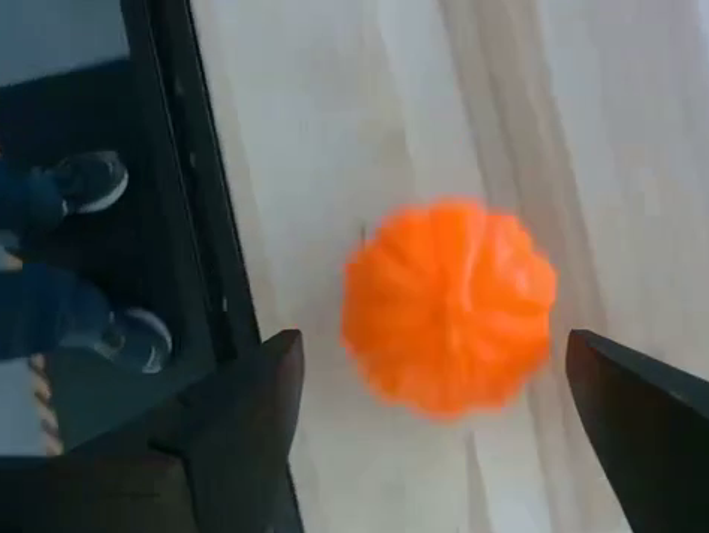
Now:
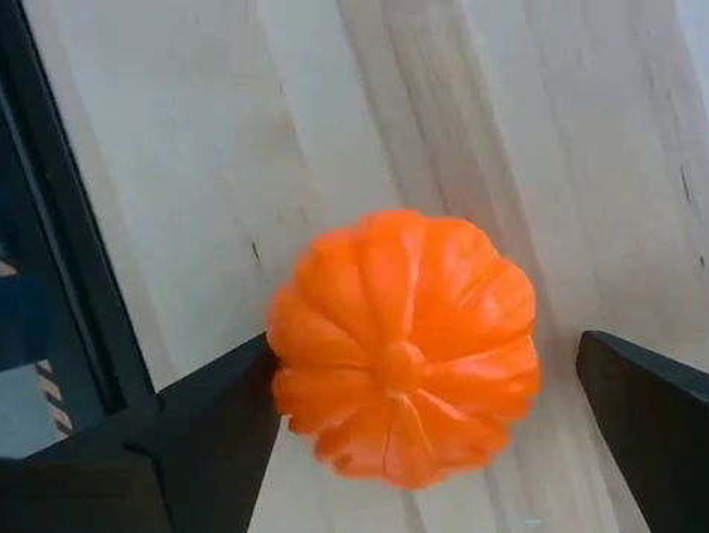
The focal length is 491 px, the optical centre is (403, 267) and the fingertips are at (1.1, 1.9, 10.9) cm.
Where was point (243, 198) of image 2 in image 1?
[358, 188]
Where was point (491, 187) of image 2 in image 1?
[561, 201]
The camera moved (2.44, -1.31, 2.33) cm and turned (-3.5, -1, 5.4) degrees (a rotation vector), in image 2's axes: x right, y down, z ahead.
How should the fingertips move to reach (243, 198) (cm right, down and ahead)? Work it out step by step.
Match in image 1: (358, 188)
Lens distortion: small
With the camera's turn undone = (358, 188) rotated by (3.5, 1, -5.4) degrees = (357, 161)
Disparity in x = 357 - 243 = 114 px
Pixels from centre = 357 - 403 = -46 px
Depth = (focal length * move right - pixels from centre * move ahead) / disparity = (491 * 2.44 - (-46) * 2.33) / 114 = (1198.04 - (-107.18)) / 114 = 1305.22 / 114 = 11.4 cm
Right of the camera = (x - centre x) * depth / focal length = (243 - 403) * 11.4 / 491 = -3.7 cm
Down from the camera = (y - centre y) * depth / focal length = (198 - 267) * 11.4 / 491 = -1.6 cm
Offset = (right, down, depth) - fingertips = (-3.7, -1.6, 11.4) - (1.1, 1.9, 10.9) = (-4.8, -3.5, 0.5) cm
Between the fingers? no
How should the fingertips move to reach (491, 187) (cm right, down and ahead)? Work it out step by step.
Match in image 1: (561, 201)
Lens distortion: small
With the camera's turn undone = (561, 201) rotated by (3.5, 1, -5.4) degrees = (564, 154)
Disparity in x = 564 - 491 = 73 px
Pixels from centre = 564 - 403 = 161 px
Depth = (focal length * move right - pixels from centre * move ahead) / disparity = (491 * 2.44 - 161 * 2.33) / 73 = (1198.04 - 375.13) / 73 = 822.91 / 73 = 11.3 cm
Right of the camera = (x - centre x) * depth / focal length = (491 - 403) * 11.3 / 491 = 2.0 cm
Down from the camera = (y - centre y) * depth / focal length = (187 - 267) * 11.3 / 491 = -1.8 cm
Offset = (right, down, depth) - fingertips = (2.0, -1.8, 11.3) - (1.1, 1.9, 10.9) = (0.9, -3.7, 0.4) cm
Between the fingers? no
